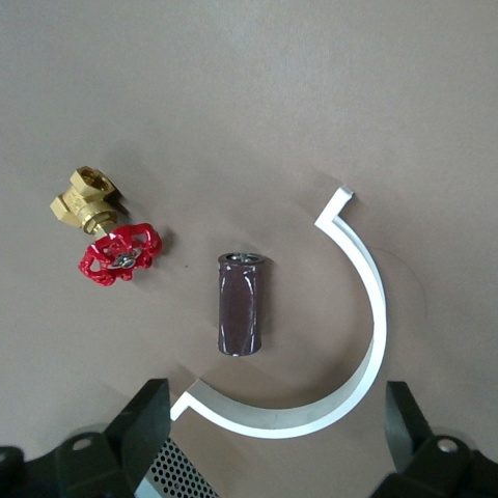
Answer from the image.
How long would the dark brown electrolytic capacitor be if I held it up to a ruler? Measure in cm.
=> In real life, the dark brown electrolytic capacitor is about 6.5 centimeters long.
Planning a pinch grasp: is the brass valve at (83, 208) narrower than the 8 centimeters finger gap? Answer yes or no.
=> yes
the dark brown electrolytic capacitor how wide
Measure in cm.
=> In reality, the dark brown electrolytic capacitor is 2.4 centimeters wide.
How far back from the lens is the white curved bracket? Measure in cm.
=> In camera coordinates, the white curved bracket has a depth of 27.6 centimeters.
